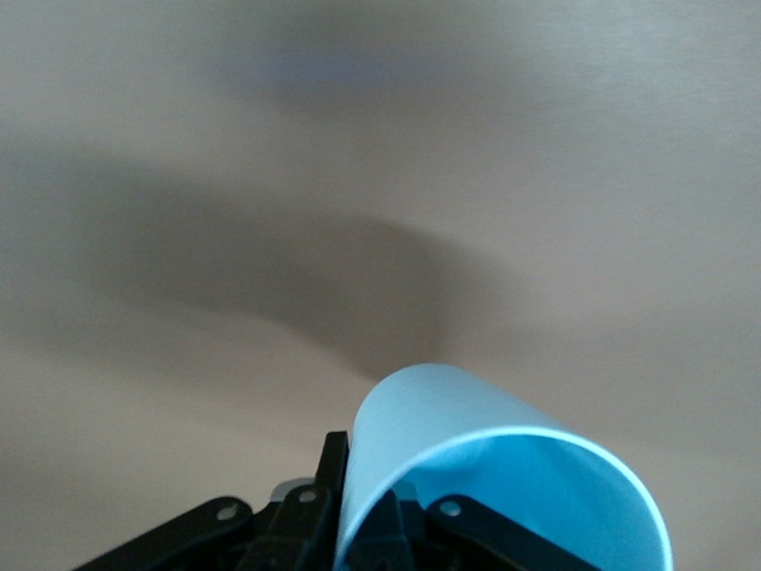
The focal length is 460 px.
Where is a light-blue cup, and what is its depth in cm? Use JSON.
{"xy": [436, 428], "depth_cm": 12.2}
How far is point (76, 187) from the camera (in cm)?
21.5
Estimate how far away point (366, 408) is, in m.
0.176
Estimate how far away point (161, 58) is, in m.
0.181
